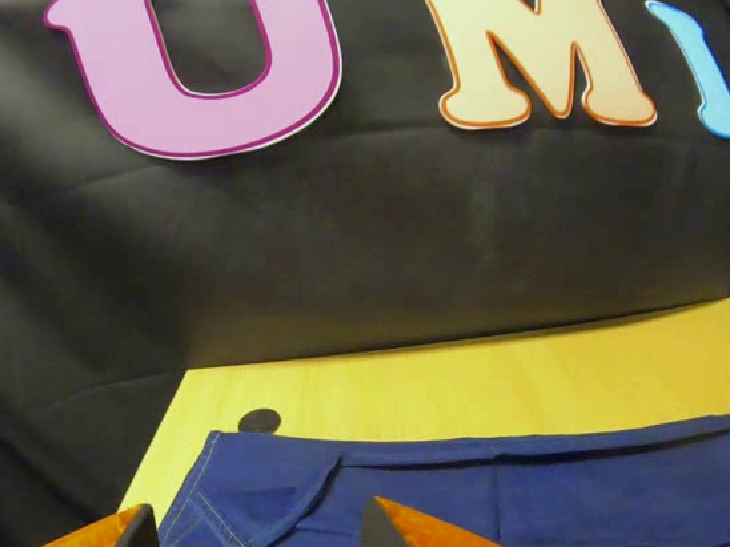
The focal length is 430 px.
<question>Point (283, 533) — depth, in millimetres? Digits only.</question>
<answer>304</answer>
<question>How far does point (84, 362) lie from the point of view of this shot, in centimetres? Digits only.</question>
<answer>53.2</answer>
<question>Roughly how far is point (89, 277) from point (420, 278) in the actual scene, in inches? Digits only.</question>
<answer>16.9</answer>
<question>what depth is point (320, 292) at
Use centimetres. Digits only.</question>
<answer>53.0</answer>
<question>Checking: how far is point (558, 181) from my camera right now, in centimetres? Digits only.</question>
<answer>48.0</answer>
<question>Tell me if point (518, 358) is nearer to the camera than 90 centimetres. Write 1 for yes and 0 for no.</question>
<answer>1</answer>
